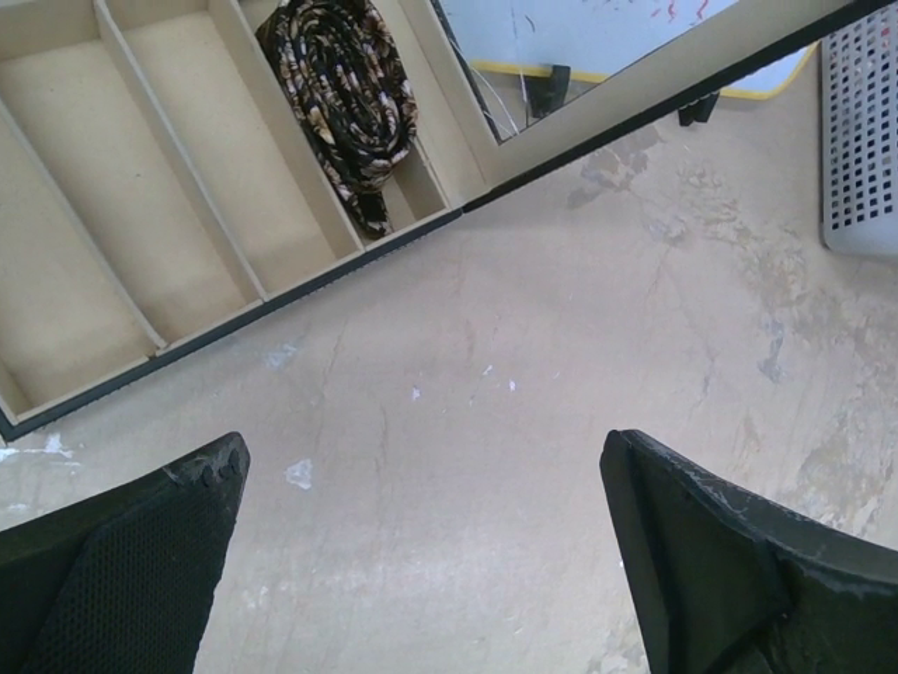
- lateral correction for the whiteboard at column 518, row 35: right
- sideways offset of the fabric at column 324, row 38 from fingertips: left by 0.07 m
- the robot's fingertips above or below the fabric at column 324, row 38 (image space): below
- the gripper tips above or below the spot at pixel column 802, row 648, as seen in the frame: above
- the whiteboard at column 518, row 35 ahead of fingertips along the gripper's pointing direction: 0.32 m
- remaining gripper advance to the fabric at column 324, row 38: 0.25 m
